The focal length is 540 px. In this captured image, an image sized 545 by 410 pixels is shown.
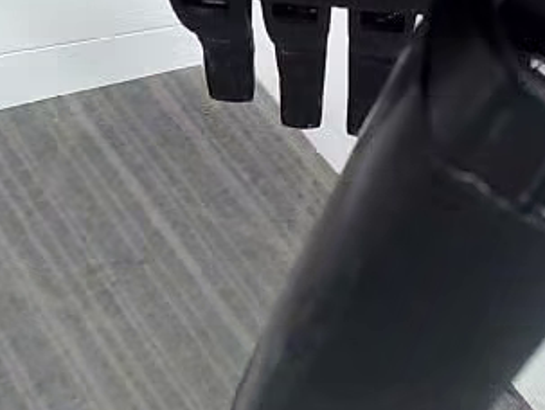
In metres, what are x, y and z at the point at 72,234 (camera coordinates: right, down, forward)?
(-0.234, 0.031, 0.744)

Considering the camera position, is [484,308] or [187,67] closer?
[484,308]

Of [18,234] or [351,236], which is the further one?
[18,234]

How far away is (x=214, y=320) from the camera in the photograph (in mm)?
722

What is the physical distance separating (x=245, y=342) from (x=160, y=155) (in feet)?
0.978

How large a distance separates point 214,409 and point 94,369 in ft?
0.443

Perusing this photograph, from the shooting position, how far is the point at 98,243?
0.744m

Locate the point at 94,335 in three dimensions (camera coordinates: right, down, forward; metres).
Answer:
(-0.189, 0.140, 0.687)

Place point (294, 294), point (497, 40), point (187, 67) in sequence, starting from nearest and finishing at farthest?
point (497, 40), point (294, 294), point (187, 67)

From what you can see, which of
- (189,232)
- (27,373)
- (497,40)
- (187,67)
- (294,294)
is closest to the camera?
(497,40)

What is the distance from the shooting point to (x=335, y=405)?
0.071 m

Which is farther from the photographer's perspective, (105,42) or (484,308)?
(105,42)

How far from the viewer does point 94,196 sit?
77.9 cm

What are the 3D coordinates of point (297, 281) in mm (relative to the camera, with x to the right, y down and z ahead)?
(4, 10, 78)

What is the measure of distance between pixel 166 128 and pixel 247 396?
2.634 feet

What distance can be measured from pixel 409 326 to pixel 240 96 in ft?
0.346

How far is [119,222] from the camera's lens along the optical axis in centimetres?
76.6

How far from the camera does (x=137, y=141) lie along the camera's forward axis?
0.842 metres

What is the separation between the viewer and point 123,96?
87.9 cm

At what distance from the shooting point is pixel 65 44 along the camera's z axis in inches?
30.63

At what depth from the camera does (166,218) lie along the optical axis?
0.784 m
